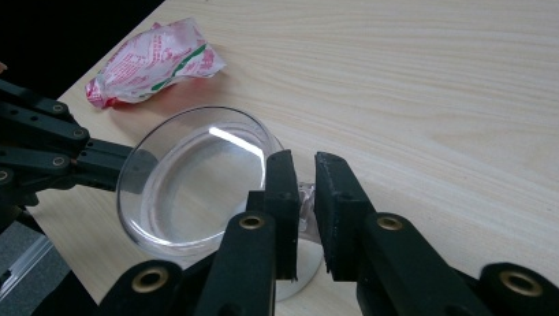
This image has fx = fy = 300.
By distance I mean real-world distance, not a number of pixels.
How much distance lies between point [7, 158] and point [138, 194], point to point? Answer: About 6.7 centimetres apart.
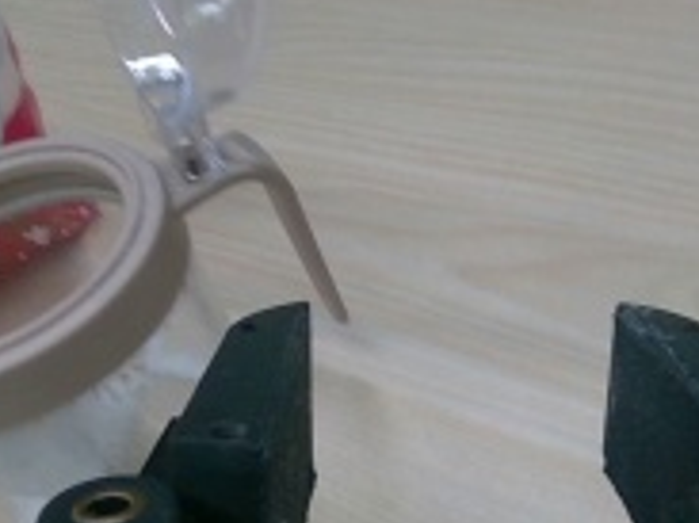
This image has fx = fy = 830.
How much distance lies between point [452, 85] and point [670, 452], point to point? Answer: About 29.1 centimetres apart.
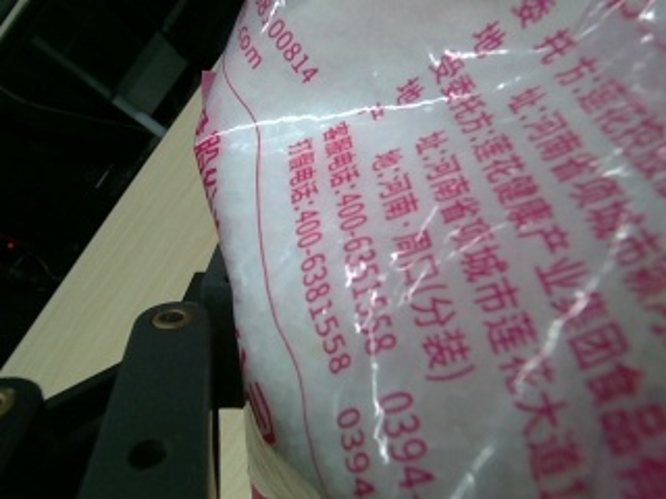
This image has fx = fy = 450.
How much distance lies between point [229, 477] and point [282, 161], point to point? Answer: About 20.5 centimetres apart.
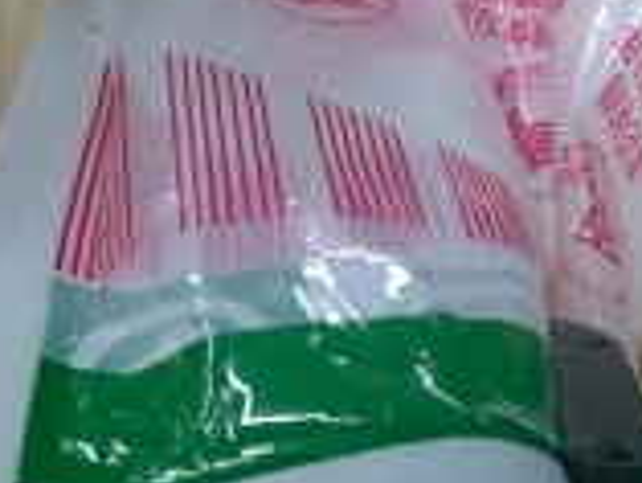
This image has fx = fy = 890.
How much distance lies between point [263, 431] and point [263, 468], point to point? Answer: About 0.4 centimetres apart.
